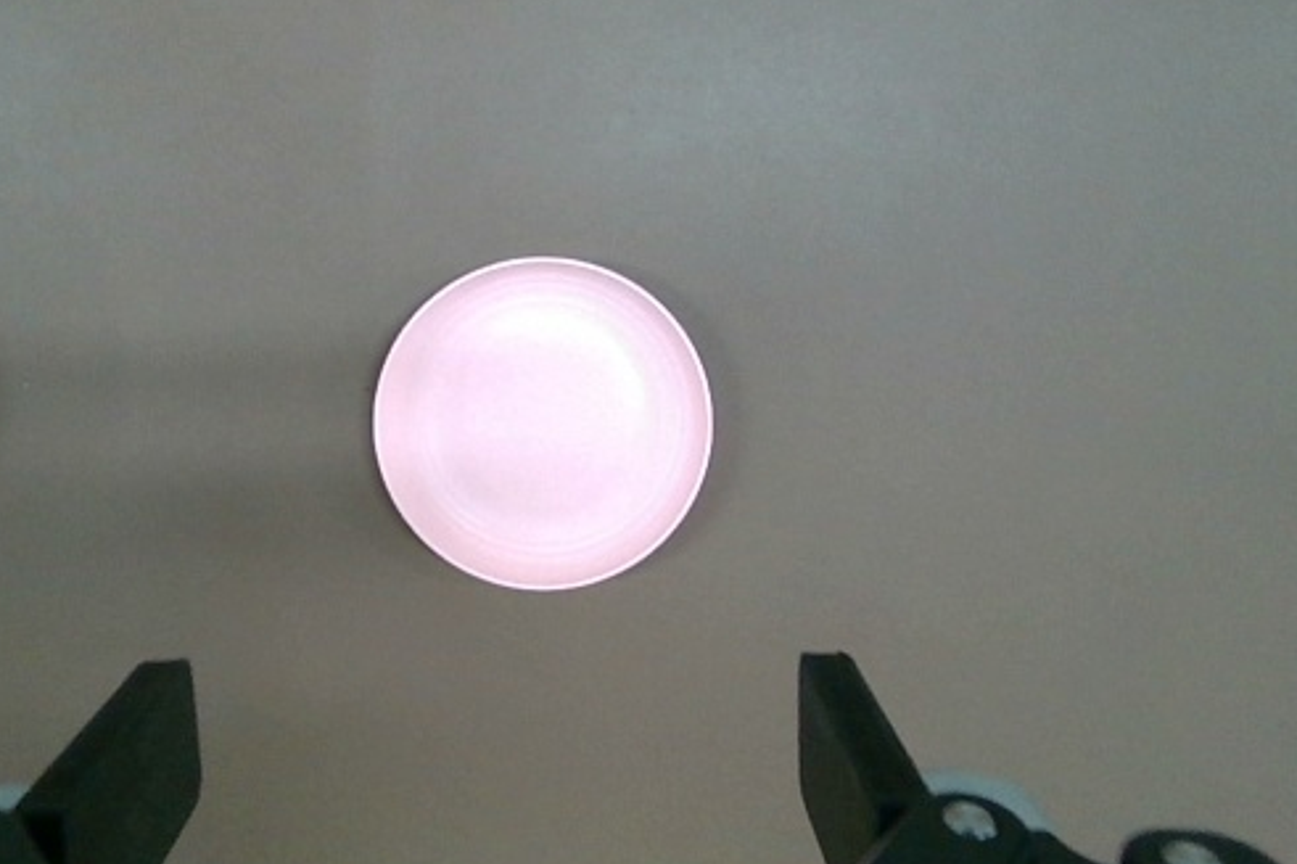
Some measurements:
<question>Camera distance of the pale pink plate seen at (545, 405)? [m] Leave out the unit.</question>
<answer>0.611</answer>
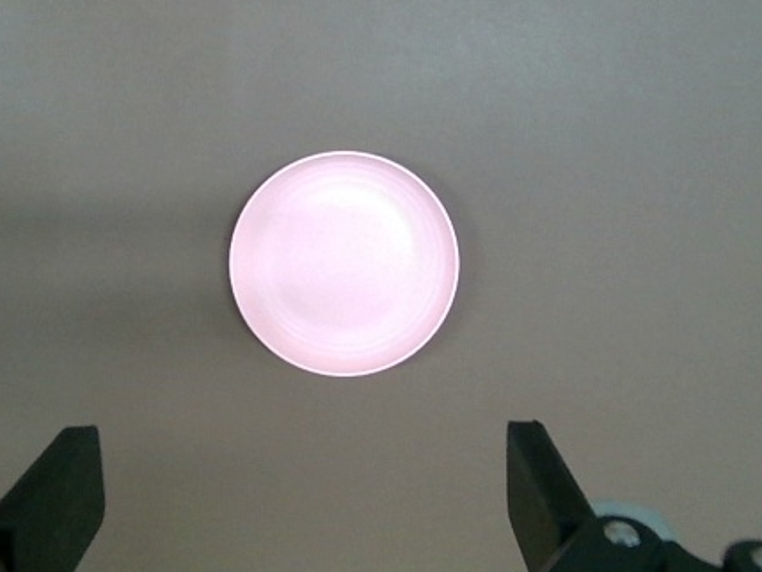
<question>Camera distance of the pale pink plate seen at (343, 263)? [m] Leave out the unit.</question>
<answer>0.608</answer>
